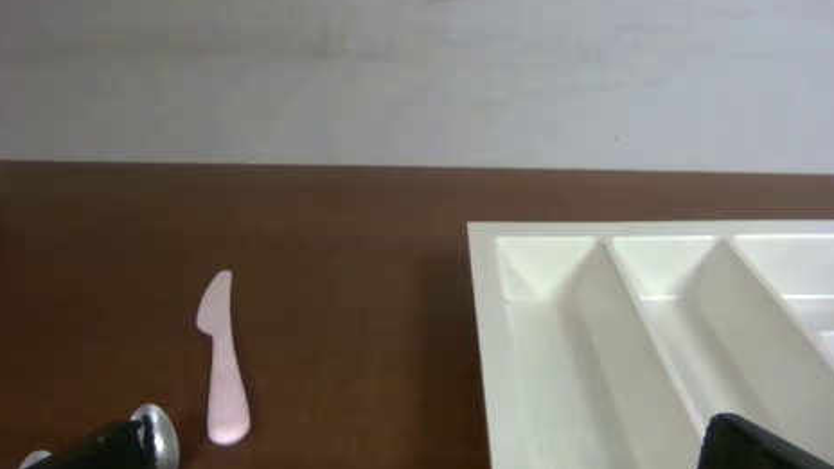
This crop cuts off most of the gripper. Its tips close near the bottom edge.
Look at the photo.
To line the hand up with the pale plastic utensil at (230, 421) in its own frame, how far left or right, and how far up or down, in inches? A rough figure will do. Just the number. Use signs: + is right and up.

[-4, -6]

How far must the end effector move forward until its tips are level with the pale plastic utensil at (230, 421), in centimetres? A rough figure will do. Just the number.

16

